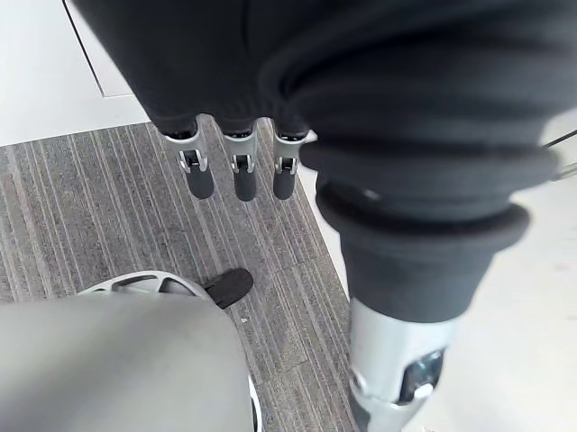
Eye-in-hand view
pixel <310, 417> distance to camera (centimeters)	58.3
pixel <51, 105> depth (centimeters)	46.3
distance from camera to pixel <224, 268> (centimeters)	59.7
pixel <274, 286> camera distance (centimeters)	62.3
